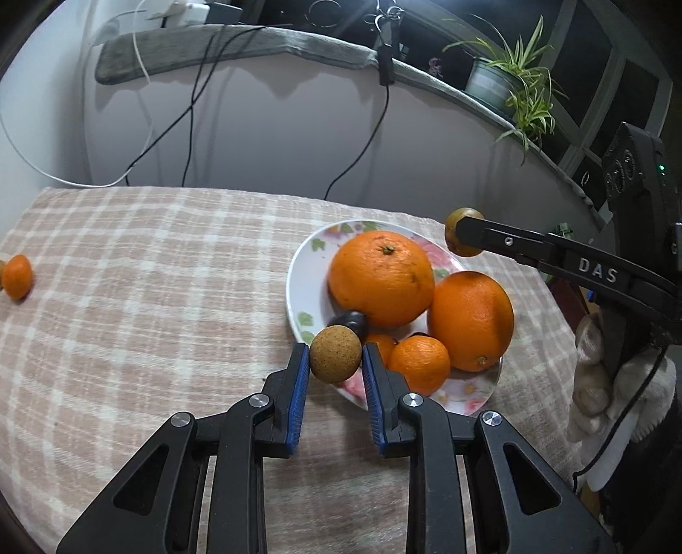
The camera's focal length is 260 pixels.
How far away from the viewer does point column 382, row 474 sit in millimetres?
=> 122
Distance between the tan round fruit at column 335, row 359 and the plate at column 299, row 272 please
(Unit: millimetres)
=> 76
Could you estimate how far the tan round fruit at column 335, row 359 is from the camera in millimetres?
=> 111
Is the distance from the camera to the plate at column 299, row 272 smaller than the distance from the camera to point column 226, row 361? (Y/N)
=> N.
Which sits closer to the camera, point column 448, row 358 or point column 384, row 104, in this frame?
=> point column 448, row 358
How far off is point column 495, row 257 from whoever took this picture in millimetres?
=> 347
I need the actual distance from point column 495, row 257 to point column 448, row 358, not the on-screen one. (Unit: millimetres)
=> 287
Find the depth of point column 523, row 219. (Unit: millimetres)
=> 575
